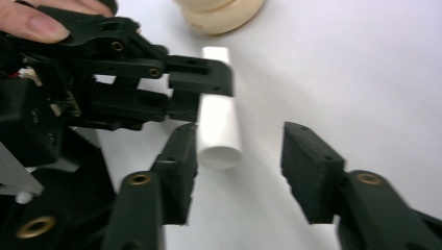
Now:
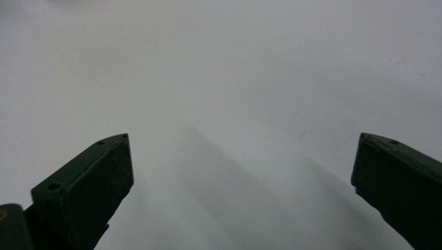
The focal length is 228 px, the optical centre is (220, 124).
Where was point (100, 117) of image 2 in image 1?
[279, 225]
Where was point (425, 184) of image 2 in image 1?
on the gripper
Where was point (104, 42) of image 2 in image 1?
[265, 121]
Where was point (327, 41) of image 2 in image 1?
out of view
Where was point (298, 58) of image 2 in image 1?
out of view
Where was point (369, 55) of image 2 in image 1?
out of view
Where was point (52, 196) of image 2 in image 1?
on the gripper
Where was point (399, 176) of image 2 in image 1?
on the gripper
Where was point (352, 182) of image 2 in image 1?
on the gripper
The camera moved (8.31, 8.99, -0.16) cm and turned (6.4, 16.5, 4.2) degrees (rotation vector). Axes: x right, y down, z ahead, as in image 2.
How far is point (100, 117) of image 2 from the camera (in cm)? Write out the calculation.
In image 1: (279, 225)
Lens distortion: small
Corrected for the turn = (279, 225) rotated by (-6.4, -16.5, -4.2) degrees = (222, 250)
Shift in y = 250 - 117 = 133 px
Pixels from centre = 250 - 124 = 126 px
Depth = (focal length · move down - pixels from centre · move ahead) / shift = (228 · 8.99 - 126 · (-0.16)) / 133 = (2049.72 - (-20.16)) / 133 = 2069.88 / 133 = 15.6 cm
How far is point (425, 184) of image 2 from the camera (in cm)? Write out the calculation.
In image 1: it moves with the camera, so can't triangulate
Estimated depth ≈ 6.0 cm
